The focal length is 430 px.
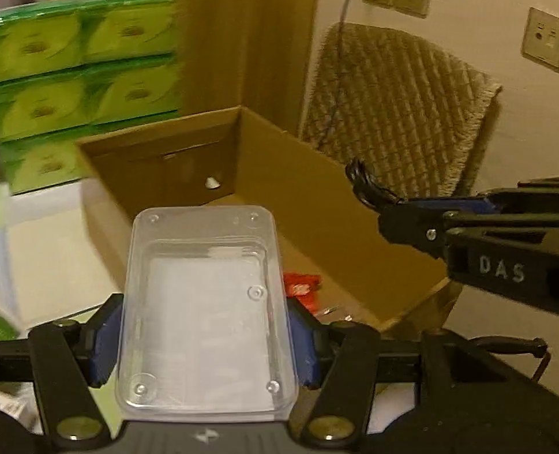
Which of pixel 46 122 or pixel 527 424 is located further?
pixel 46 122

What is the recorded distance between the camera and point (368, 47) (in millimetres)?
793

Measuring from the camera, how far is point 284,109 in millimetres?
1017

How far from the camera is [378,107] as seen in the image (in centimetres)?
81.8

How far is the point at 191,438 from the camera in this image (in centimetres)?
6.0

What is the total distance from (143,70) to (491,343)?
1.782 feet

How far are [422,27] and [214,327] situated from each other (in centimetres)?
78.5

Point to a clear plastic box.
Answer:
[206, 304]

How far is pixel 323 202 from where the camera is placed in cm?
44.7

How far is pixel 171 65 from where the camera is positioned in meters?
0.524

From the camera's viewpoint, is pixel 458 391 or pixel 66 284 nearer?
pixel 458 391

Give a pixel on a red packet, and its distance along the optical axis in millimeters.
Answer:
(301, 285), 427 millimeters

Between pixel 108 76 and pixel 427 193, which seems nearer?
pixel 108 76

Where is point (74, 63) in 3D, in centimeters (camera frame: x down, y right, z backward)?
(-19.7, -24.3, -45.1)

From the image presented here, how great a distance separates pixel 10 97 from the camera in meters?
0.424

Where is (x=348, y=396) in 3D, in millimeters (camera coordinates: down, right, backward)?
(31, 13, -74)

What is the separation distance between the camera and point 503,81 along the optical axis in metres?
0.648

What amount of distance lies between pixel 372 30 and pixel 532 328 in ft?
2.207

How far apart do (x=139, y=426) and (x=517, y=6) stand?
771 mm
